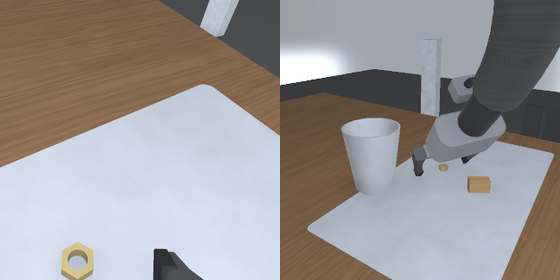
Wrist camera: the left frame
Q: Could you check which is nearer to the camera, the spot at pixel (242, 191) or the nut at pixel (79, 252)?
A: The nut at pixel (79, 252).
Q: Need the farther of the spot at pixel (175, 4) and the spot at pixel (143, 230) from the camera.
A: The spot at pixel (175, 4).
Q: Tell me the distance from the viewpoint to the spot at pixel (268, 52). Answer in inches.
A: Approximately 79.5 in.
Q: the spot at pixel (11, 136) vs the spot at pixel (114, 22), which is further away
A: The spot at pixel (114, 22).
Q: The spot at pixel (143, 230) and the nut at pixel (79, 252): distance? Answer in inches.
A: Approximately 1.6 in.
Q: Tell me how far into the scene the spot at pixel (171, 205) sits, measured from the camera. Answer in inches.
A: Approximately 7.4 in.
